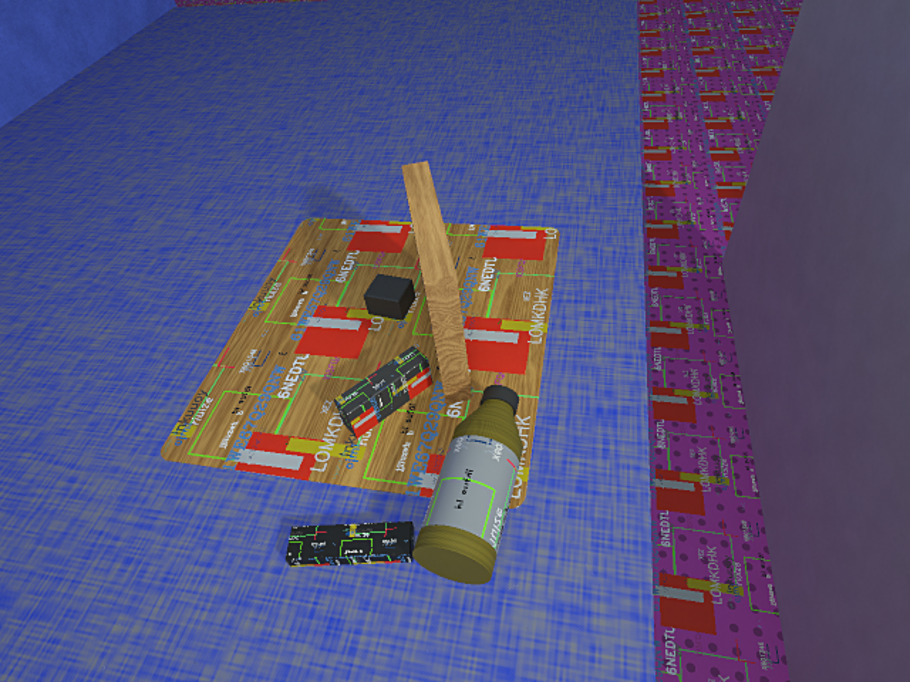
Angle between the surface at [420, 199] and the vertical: 90°
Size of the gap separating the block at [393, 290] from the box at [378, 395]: 2.7 inches
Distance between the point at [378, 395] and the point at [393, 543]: 4.8 inches
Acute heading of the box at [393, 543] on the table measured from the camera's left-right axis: 0°
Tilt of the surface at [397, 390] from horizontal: 89°
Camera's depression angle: 47°
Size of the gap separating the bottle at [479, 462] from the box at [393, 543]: 0.4 inches
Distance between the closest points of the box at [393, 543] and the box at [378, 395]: 3.2 inches
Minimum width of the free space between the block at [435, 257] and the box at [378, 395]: 0.3 inches
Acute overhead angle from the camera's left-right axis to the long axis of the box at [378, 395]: 41°
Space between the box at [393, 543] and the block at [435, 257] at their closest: 4.5 inches
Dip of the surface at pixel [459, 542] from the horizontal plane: 14°
